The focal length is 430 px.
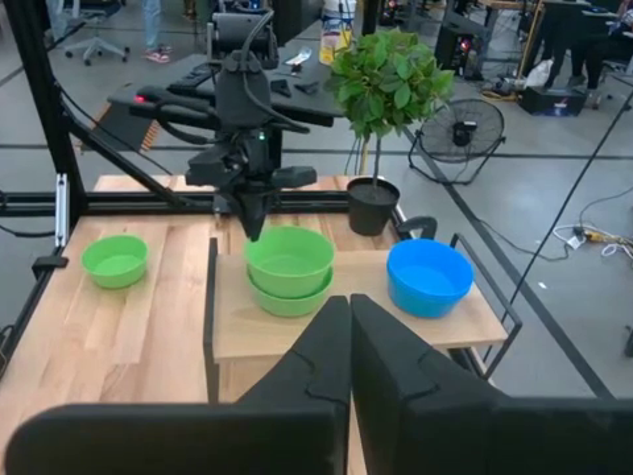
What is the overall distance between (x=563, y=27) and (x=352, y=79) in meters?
4.390

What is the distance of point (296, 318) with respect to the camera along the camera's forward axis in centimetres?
57.2

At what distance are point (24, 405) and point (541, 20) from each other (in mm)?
5013

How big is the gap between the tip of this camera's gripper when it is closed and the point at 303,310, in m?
0.465

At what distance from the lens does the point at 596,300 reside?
6.967 ft

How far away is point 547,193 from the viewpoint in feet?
9.621

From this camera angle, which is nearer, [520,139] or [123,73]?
[520,139]

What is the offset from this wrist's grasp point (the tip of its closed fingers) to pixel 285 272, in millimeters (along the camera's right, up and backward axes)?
(-54, -32, -517)

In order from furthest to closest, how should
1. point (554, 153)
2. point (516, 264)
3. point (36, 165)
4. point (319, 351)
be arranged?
point (554, 153)
point (36, 165)
point (516, 264)
point (319, 351)

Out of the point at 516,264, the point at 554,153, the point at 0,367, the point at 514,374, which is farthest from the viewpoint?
the point at 554,153

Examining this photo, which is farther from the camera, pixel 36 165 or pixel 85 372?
pixel 36 165

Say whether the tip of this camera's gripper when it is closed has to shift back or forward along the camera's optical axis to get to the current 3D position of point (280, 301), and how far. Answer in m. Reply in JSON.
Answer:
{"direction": "forward", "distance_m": 0.436}

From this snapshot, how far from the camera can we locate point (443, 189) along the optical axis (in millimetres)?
2858

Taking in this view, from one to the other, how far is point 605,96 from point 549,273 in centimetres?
340.6

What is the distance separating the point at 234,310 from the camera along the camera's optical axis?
572 millimetres

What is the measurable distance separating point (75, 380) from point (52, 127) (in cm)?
49.1

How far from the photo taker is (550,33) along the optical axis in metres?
4.183

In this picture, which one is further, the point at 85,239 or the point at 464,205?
the point at 464,205

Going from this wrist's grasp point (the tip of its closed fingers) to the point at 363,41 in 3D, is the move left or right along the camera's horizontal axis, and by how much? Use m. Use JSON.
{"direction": "right", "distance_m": 0.075}

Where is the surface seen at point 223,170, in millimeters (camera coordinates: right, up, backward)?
(-108, 77, -493)

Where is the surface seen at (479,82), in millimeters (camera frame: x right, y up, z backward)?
(1818, 1731, -4798)

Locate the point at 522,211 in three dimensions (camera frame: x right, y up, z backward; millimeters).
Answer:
(1303, 162, -2716)

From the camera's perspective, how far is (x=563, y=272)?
2283 millimetres

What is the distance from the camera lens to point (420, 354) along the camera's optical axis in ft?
0.240

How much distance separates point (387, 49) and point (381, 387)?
77.3 centimetres

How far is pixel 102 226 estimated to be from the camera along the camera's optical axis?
91.2 centimetres

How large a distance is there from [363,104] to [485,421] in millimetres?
760
